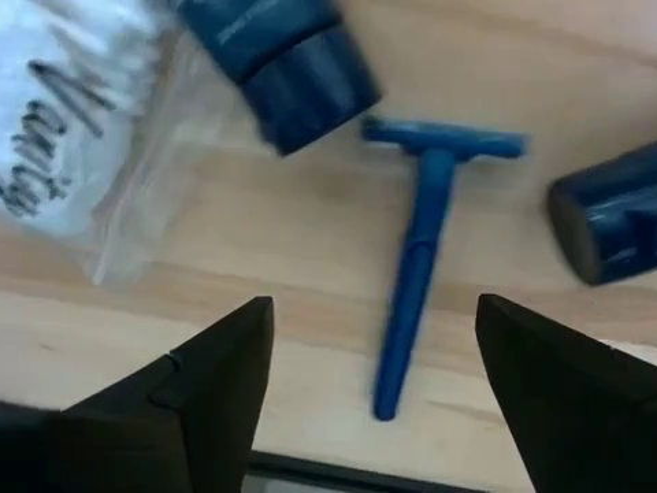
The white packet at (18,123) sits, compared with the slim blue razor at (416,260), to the left in the photo.
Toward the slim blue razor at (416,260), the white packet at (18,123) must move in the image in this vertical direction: down.
